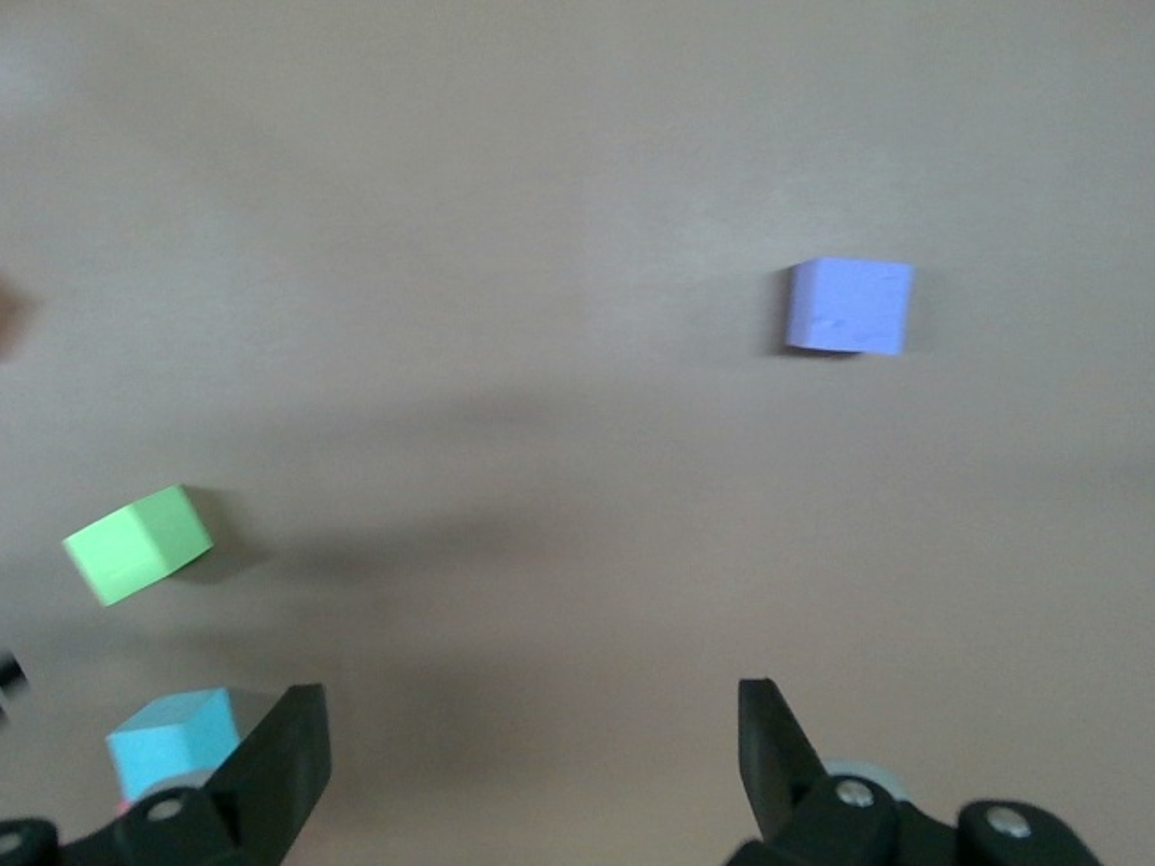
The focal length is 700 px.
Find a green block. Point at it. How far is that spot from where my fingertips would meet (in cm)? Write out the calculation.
Where the fingertips would meet: pixel (535, 690), depth ≈ 16.4 cm
Green block: pixel (154, 536), depth ≈ 51.5 cm
Forward = object depth - fingertip depth = 51.5 - 16.4 = 35.1 cm
Right of the fingertips ≈ -30.7 cm
Down from the fingertips ≈ 1.5 cm
Total distance = √(forward² + right² + down²) = √(35.1² + (-30.7)² + 1.5²) = 46.7 cm
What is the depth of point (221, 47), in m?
0.510
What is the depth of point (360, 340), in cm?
53.8
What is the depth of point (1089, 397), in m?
0.509
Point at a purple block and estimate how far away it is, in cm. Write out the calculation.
Pixel: (849, 302)
Edge pixels: (846, 350), (853, 260)
Span in the image = √((853 - 846)² + (350 - 260)²) = 90 px
Real span ≈ 5.8 cm
Depth = focal length · real span / span in the image = 700 · 5.8 / 90 = 45.1 cm
